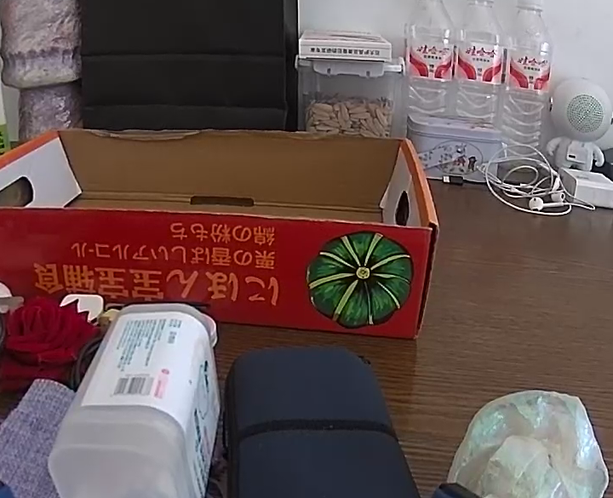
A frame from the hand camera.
range to the cotton-swab tub at 143,431 = 7 inches
the point at 237,101 observed depth = 28 inches
depth of the point at 558,82 = 29 inches
3D dist the cotton-swab tub at 143,431 to the point at 235,153 = 16 inches
